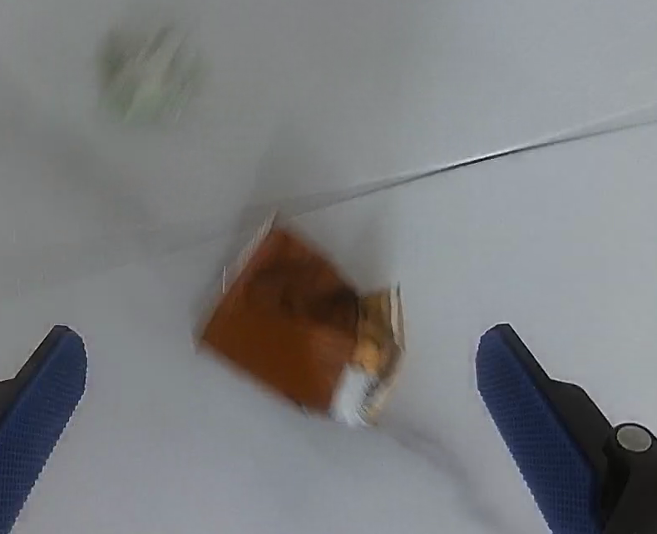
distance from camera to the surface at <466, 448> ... 17.7 centimeters
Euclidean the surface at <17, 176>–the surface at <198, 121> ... 8.2 centimeters
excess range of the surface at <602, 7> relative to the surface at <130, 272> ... 3.3 centimeters
